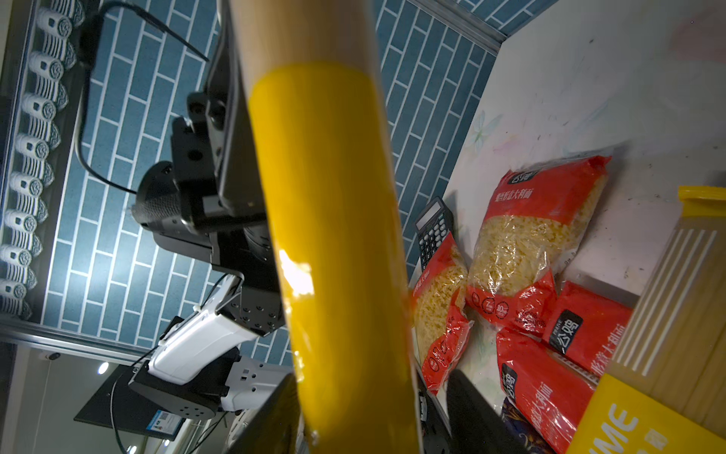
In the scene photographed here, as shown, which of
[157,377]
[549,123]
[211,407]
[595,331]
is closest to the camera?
[595,331]

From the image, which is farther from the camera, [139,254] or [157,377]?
[139,254]

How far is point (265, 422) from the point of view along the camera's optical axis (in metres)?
0.067

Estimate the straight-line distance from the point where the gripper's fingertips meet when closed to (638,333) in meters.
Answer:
0.230

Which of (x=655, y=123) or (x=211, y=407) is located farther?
(x=211, y=407)

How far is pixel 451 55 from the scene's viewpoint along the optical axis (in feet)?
2.149

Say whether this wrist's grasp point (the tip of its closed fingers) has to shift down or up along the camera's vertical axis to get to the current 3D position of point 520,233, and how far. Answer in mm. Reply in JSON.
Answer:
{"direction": "up", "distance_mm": 54}

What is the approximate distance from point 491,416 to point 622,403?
197 millimetres

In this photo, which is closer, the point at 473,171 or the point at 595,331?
the point at 595,331

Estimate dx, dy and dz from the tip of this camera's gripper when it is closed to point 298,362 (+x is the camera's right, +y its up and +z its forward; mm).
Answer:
(-17, 21, -30)

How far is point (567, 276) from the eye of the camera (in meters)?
0.304

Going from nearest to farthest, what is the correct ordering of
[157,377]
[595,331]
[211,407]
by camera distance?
[595,331]
[157,377]
[211,407]

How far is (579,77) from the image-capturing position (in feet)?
1.229

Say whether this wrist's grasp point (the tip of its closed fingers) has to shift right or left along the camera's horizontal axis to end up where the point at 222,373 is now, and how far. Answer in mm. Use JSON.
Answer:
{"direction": "left", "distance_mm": 212}

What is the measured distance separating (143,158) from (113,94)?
126 millimetres

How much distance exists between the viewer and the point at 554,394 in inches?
9.44

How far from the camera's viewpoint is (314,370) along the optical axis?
6.1 centimetres

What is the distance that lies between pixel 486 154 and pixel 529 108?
104 mm

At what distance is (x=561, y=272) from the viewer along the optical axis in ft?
1.020

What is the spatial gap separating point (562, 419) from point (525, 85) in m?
0.505

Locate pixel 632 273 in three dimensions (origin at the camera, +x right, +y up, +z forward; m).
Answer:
(0.253, -0.032, 0.246)

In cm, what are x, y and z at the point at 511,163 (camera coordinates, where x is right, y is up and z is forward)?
(25.3, 12.2, 45.5)

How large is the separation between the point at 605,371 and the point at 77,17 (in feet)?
3.168

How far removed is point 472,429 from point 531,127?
49.0 centimetres

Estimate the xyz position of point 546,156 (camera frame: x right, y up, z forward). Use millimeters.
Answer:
(268, 113, 387)

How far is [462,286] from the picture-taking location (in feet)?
1.384

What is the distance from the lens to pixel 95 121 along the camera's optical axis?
1.790 ft
